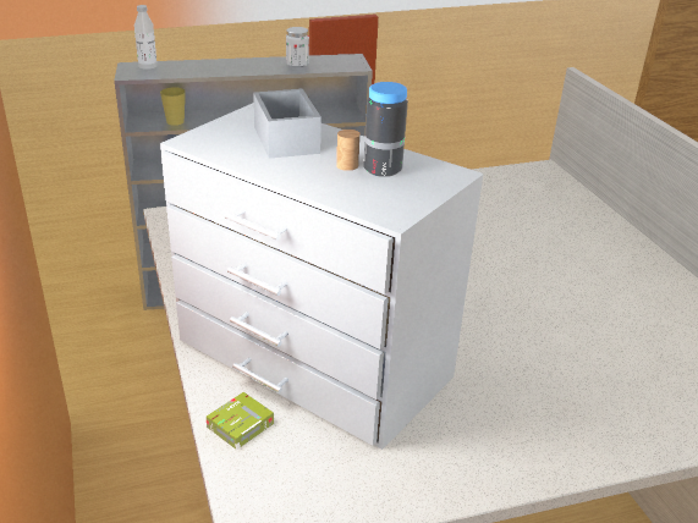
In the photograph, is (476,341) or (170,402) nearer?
(476,341)

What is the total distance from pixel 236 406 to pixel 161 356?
4.249 ft

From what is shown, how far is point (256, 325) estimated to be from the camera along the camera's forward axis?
4.596ft

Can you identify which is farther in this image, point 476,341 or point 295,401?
point 476,341

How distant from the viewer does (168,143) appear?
4.475ft

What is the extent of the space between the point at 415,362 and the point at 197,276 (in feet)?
1.385

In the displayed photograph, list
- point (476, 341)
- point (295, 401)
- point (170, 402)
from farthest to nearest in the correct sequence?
1. point (170, 402)
2. point (476, 341)
3. point (295, 401)

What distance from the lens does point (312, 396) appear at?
1391 mm

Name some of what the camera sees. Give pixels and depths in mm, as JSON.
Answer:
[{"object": "cylinder", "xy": [347, 149], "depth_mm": 1277}, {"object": "bin", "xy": [290, 130], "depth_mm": 1310}, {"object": "box", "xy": [240, 420], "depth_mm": 1359}, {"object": "jar", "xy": [385, 128], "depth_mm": 1232}]

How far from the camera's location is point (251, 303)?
4.535ft

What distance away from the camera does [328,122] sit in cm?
257.6

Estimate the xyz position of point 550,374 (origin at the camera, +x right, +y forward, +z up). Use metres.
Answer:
(0.381, 1.545, -0.215)

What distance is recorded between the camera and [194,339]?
1535mm

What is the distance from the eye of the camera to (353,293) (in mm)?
1221

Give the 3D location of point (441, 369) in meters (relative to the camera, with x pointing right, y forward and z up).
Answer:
(0.167, 1.459, -0.196)

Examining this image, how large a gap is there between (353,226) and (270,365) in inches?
14.99

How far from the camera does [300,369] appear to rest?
4.525ft

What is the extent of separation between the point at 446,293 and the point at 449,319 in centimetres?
7.0
